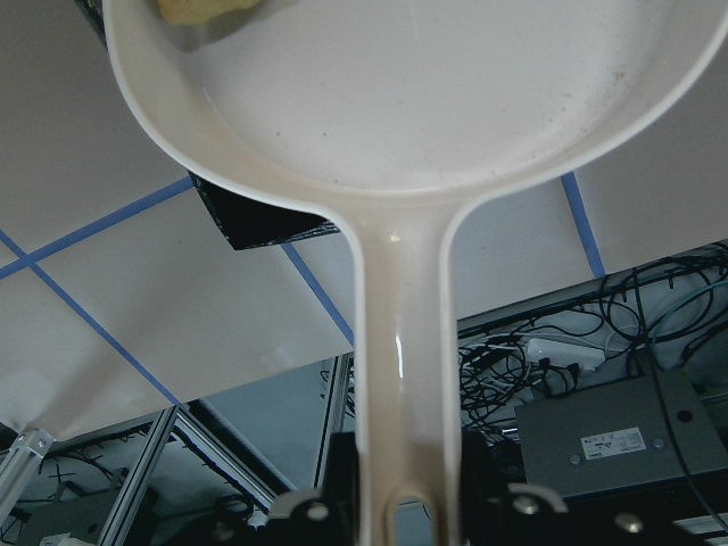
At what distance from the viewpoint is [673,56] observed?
0.178 meters

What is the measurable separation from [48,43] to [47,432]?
0.562 m

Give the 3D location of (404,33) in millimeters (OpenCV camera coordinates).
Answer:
(16, -98, 217)

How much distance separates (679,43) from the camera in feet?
0.581

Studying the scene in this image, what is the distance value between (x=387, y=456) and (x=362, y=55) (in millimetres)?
159

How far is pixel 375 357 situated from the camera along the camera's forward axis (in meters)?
0.152

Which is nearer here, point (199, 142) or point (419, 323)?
point (419, 323)

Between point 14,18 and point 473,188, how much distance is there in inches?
15.11

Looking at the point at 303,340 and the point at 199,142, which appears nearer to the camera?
the point at 199,142

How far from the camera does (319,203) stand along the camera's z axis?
0.170 metres

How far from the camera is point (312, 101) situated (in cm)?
22.2

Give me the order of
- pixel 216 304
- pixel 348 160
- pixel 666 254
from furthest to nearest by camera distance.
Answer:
pixel 216 304 → pixel 666 254 → pixel 348 160

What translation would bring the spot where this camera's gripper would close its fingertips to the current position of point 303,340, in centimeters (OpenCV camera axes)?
(-8.2, 1.7, 42.8)

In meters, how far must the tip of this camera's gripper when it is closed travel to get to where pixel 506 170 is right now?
0.118

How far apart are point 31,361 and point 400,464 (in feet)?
2.161

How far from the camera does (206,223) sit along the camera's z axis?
1.640 feet

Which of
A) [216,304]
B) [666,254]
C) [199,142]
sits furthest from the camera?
[216,304]

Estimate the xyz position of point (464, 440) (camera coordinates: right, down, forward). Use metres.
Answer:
(0.027, 0.047, 0.148)

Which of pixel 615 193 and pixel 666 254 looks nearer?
pixel 615 193

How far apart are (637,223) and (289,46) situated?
35.8 centimetres

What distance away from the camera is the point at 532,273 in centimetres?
50.2

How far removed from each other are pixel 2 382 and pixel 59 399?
72 mm

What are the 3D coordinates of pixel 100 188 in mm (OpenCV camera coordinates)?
(-240, -77, 478)

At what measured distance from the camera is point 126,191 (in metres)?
0.479

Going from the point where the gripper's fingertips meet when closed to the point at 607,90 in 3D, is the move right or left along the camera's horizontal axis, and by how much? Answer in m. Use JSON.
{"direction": "right", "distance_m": 0.080}

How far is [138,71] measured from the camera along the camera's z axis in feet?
0.611

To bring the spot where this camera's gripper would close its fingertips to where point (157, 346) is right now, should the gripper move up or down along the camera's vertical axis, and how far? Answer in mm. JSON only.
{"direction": "down", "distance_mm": 28}
